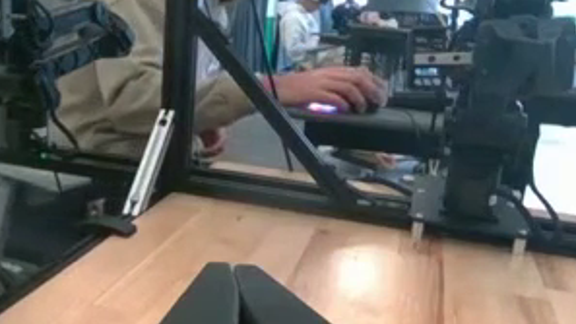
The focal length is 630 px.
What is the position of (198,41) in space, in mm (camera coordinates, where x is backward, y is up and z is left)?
(-800, 153, 115)

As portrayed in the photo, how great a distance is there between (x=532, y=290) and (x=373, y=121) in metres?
0.53

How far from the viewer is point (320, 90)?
1.16 metres

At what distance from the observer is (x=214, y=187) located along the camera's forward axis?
0.83 m

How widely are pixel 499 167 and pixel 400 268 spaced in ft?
0.59

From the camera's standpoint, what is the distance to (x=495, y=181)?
755 millimetres

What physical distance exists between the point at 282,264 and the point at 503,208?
304 millimetres

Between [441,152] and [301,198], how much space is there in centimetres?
17.5

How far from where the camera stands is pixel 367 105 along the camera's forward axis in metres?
1.18

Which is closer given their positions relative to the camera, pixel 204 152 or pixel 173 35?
pixel 173 35

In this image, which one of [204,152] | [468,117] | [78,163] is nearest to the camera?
[468,117]

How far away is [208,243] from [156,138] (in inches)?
7.17

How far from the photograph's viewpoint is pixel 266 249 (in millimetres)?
673

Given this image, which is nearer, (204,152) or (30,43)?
(30,43)

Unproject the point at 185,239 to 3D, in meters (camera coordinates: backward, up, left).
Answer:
(-0.671, -0.084, 0.112)

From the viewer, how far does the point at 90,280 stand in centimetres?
55.0

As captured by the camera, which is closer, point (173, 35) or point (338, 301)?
point (338, 301)

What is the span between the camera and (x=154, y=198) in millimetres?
785

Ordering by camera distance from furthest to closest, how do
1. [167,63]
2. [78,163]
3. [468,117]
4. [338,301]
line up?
[78,163] > [167,63] > [468,117] > [338,301]

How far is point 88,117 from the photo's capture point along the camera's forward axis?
93.6 cm

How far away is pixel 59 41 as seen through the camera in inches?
32.39

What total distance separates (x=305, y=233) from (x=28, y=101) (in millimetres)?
441

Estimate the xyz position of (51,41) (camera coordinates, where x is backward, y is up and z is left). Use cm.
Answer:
(-80.4, 16.1, 31.5)
